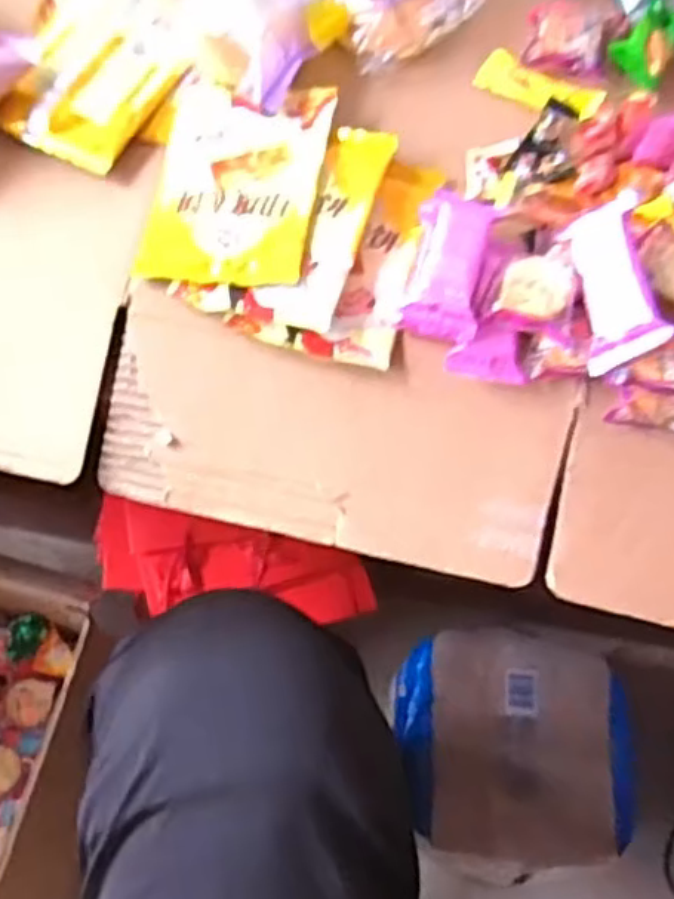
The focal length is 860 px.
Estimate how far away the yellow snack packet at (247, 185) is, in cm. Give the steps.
Edge pixels: (207, 82), (165, 284)
True size ≈ 13.1 cm
Apparent size = √((207 − 165)² + (284 − 82)²) = 206 px
Distance = focal length × true size ÷ apparent size = 860 × 13.1 ÷ 206 = 54.7 cm
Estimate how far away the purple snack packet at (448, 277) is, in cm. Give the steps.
Edge pixels: (463, 196), (431, 341)
True size ≈ 8.9 cm
Apparent size = √((463 − 431)² + (341 − 196)²) = 148 px
Distance = focal length × true size ÷ apparent size = 860 × 8.9 ÷ 148 = 51.7 cm
